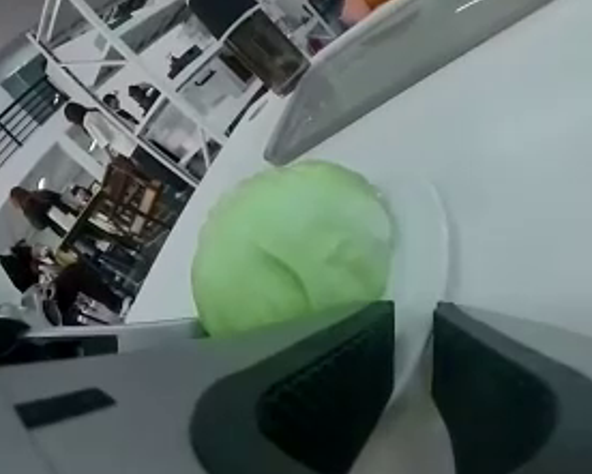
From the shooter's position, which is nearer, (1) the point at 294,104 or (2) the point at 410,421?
(2) the point at 410,421

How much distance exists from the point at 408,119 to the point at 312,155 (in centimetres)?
10.8

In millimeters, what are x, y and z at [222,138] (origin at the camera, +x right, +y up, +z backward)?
(-450, 550, -1908)

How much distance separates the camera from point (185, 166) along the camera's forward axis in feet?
7.800

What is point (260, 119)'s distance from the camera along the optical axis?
1.851ft

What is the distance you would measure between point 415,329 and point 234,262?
0.074 m

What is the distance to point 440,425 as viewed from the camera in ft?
0.319

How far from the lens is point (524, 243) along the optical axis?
0.325 ft

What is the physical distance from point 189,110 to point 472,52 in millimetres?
1913

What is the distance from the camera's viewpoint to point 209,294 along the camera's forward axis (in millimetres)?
145

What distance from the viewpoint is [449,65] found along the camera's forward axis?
0.635 ft

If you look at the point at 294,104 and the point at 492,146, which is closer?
the point at 492,146

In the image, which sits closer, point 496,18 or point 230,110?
point 496,18

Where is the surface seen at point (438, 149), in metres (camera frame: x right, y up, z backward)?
(0.077, 0.046, -0.161)

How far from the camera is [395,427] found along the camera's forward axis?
110mm

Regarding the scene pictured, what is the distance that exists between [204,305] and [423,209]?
0.107 meters

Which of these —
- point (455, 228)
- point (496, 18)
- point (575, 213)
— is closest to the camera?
point (575, 213)

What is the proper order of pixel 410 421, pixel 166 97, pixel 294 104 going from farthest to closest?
pixel 166 97 > pixel 294 104 > pixel 410 421

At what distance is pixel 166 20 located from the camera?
2070 millimetres

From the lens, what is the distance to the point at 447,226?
133mm

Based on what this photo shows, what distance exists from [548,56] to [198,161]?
2.438 metres

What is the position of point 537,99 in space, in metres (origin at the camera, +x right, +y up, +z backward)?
(0.115, 0.063, -0.117)

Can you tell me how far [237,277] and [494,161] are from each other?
122 millimetres
